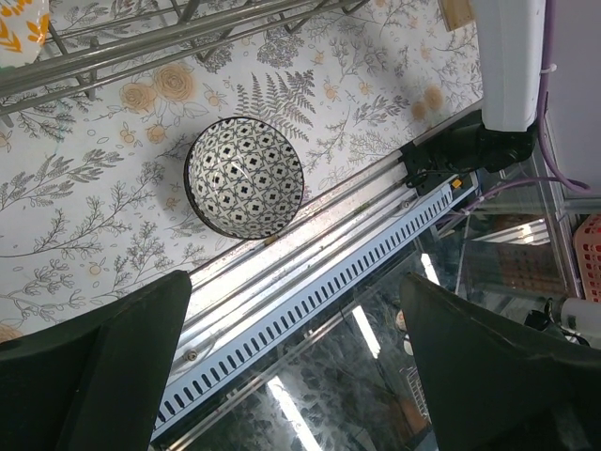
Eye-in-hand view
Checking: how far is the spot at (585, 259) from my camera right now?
Somewhere near 30.3 in.

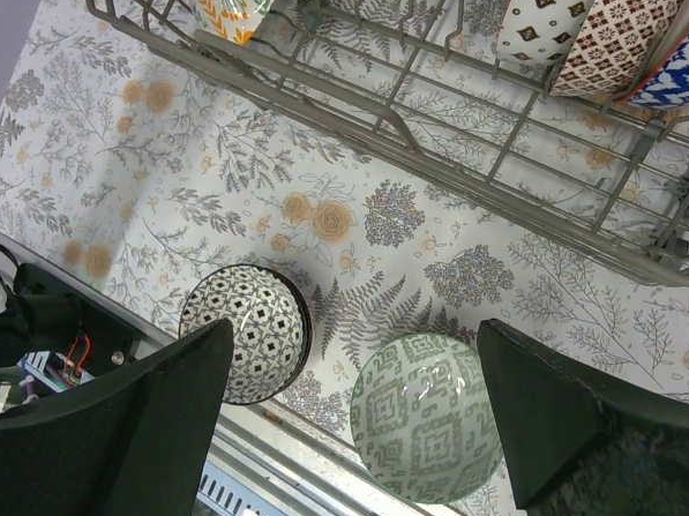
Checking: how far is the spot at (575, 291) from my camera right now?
Somewhere near 14.2 in.

